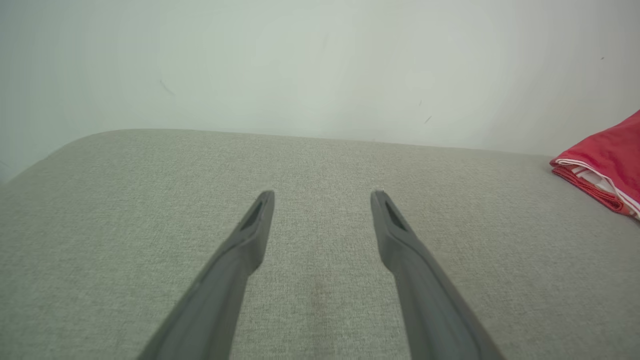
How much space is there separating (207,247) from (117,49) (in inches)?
18.68

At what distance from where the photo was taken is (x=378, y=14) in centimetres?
43.7

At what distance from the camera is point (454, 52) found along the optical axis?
0.482 m

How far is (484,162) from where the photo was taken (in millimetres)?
370

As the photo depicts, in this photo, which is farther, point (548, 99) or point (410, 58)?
point (548, 99)

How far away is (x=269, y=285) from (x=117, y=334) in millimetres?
92

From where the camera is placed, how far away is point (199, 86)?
0.481m

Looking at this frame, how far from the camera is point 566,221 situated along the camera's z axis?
10.32 inches

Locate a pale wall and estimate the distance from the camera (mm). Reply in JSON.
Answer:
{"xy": [320, 65], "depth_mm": 478}

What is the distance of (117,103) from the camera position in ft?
1.589

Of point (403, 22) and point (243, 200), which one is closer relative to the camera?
point (243, 200)

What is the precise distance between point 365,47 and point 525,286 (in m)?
0.442

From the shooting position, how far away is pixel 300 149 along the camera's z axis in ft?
1.119

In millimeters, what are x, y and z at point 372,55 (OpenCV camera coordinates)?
(107, -230, 475)

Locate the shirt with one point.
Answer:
(607,164)

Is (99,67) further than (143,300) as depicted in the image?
Yes

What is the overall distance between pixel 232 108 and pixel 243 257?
487 mm

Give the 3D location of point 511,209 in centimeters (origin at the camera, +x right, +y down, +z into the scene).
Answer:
(21.8, 4.2, 26.7)

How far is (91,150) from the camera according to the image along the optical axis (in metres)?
0.302
